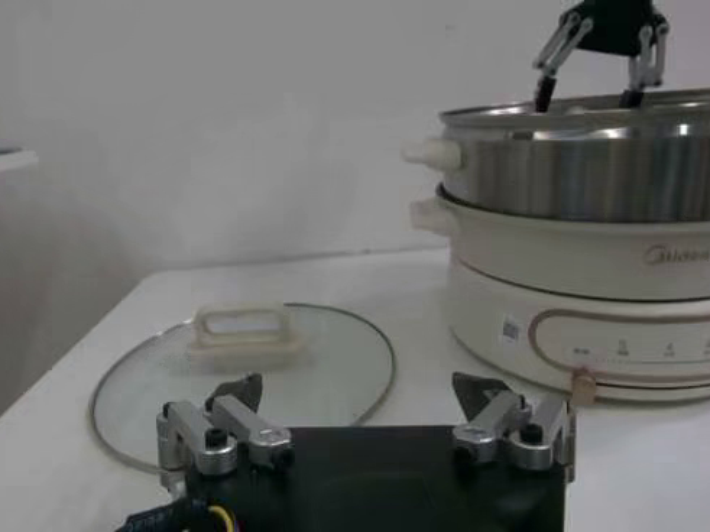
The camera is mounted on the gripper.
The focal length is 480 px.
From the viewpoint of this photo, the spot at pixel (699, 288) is 32.6 centimetres away.
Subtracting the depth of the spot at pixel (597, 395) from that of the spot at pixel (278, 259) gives 41.8 centimetres.
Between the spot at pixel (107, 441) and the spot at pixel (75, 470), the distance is 3.0 centimetres.
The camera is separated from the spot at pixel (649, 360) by 34.1 centimetres.
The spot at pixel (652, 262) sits 32.1 centimetres from the camera.
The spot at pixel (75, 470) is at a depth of 34.2 centimetres.
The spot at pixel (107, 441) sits 36.6 centimetres from the camera.
